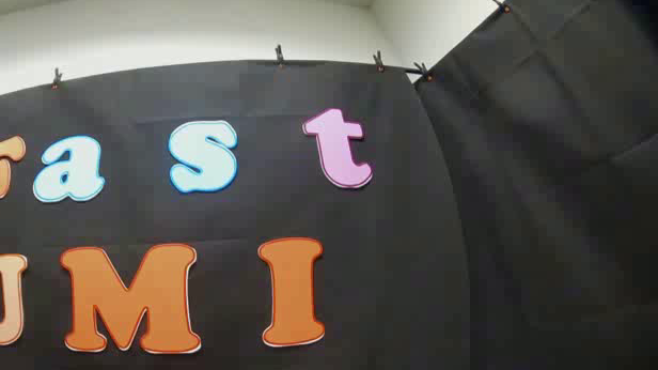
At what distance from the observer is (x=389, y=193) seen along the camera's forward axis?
3.233ft

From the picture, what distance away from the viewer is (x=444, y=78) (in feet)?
3.95

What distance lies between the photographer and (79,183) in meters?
0.74

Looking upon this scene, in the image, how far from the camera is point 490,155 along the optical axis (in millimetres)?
1018

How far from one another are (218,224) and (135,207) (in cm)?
21.6

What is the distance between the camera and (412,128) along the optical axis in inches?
44.29

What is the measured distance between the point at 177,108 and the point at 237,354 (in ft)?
2.55

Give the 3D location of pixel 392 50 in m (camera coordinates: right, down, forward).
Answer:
(0.536, -1.091, 2.335)

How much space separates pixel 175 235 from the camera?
0.76 metres

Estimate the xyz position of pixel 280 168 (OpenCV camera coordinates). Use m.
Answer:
(-0.126, -0.050, 0.920)

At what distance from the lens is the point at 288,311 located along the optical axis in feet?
2.51

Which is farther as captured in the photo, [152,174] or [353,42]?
[353,42]

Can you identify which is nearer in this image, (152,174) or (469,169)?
(152,174)

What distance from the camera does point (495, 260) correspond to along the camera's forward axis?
3.015 feet

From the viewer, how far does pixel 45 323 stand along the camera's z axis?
560 mm

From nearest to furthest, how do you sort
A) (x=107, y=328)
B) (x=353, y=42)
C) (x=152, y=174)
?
(x=107, y=328), (x=152, y=174), (x=353, y=42)

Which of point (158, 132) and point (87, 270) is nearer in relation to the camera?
point (87, 270)

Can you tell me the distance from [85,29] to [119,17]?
0.736ft

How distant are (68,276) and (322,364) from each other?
67.1 cm

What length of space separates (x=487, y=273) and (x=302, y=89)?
32.43 inches

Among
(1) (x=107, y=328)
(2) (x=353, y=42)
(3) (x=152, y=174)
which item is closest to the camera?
(1) (x=107, y=328)

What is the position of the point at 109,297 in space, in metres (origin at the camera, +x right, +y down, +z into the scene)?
(-0.491, 0.293, 0.642)

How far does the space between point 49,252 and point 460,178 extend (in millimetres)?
1206
